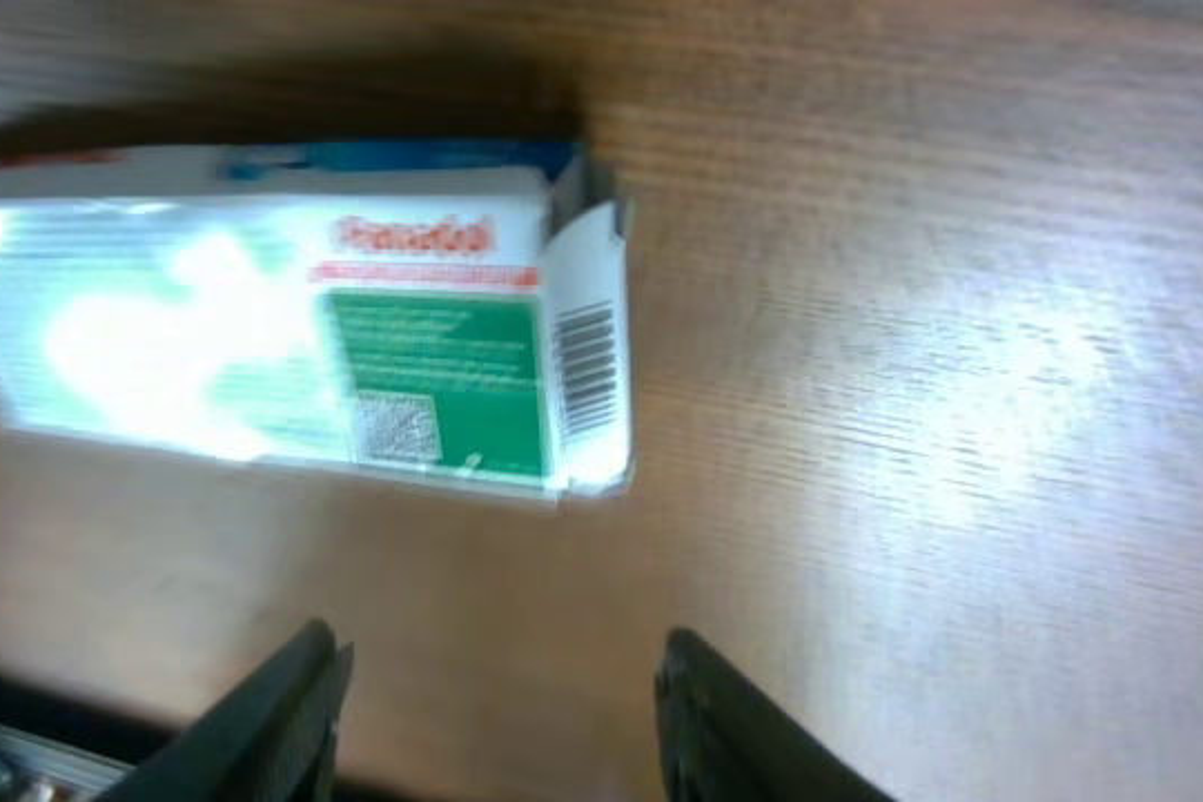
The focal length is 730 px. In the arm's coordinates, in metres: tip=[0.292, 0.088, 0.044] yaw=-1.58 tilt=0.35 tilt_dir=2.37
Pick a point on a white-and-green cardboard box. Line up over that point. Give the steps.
White-and-green cardboard box: pixel (326, 304)
Spot straight below the gripper: (565, 412)
Error right in the image ≈ -0.030 m
Error up in the image ≈ 0.036 m
Image right, in the arm's axes = (cos(yaw), sin(yaw)) = (cos(-1.58), sin(-1.58)) = (-0.009, -1.000)
Image up, in the arm's axes = (-sin(yaw), cos(yaw)) = (1.000, -0.009)
Move = error right × image right + error up × image up = -0.030 × (-0.009, -1.000) + 0.036 × (1.000, -0.009) = (0.036, 0.030) m
New position = tip + move = (0.292, 0.088) + (0.036, 0.030) = (0.328, 0.118) m
Distance to move = √(0.036² + 0.030²) = 0.047 m
Lined up before the move (within 0.02 m)? 0.047 ≥ 0.02, so no
